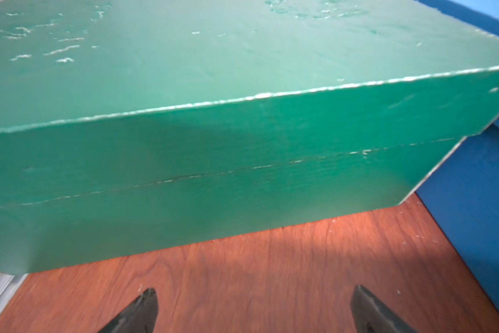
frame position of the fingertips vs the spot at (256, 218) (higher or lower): lower
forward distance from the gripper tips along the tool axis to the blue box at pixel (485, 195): 0.055 metres
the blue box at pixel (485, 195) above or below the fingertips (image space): above
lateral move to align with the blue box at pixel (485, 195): right 0.159 metres
